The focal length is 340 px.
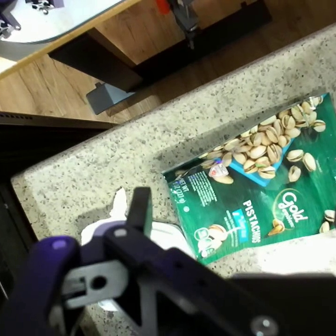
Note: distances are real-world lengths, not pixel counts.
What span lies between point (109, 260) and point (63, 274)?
0.017m

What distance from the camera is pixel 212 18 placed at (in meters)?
1.098

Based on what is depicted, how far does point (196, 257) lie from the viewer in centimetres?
34.8

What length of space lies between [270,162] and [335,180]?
0.080 meters

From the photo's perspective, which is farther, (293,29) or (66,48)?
(293,29)

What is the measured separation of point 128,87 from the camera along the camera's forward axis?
1.056m

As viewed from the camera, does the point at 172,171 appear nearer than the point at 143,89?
Yes

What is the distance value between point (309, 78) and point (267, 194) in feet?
0.444

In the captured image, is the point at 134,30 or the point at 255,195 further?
the point at 134,30

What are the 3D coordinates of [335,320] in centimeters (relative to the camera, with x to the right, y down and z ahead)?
(3.8, 3.5, 7.7)

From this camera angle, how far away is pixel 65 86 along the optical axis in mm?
1248

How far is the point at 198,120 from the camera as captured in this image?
0.383 metres

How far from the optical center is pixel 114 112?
121.1cm

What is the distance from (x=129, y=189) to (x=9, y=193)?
0.143m

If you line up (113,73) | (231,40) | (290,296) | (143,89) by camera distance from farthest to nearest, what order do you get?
(143,89) > (231,40) > (113,73) > (290,296)

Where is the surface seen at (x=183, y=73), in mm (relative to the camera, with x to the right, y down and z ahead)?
(54, -324, 1166)

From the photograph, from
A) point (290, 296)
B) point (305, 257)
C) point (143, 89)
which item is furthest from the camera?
point (143, 89)

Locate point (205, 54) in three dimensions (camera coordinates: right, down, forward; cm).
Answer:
(12.2, -37.0, 110.5)

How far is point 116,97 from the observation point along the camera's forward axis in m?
1.158

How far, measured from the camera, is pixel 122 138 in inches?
15.62

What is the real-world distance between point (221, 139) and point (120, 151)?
0.384 feet

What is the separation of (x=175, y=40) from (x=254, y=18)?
10.43 inches

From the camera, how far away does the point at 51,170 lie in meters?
0.411
